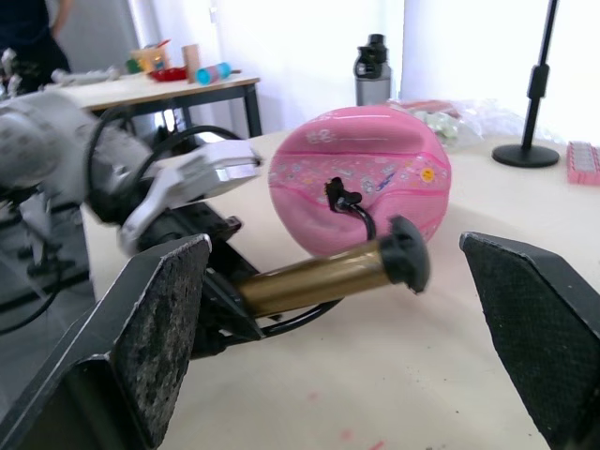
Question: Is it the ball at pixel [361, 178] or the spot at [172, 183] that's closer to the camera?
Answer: the spot at [172, 183]

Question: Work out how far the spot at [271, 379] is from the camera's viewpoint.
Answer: about 27.3 cm

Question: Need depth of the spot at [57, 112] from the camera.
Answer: about 27.1 cm

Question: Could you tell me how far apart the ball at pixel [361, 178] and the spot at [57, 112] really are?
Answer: about 25.8 cm

